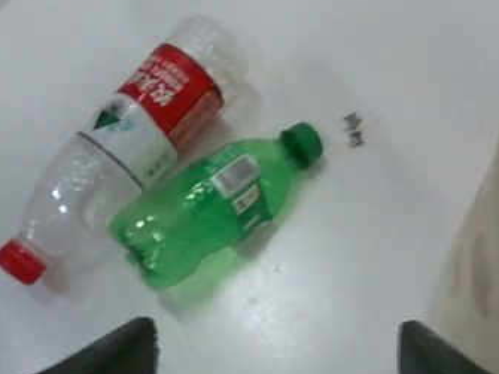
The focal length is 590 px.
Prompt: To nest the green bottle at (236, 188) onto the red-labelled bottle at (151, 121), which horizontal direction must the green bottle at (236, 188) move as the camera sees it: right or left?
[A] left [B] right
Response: [A]

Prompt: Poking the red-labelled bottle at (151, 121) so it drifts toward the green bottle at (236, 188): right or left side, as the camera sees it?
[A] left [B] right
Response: [A]

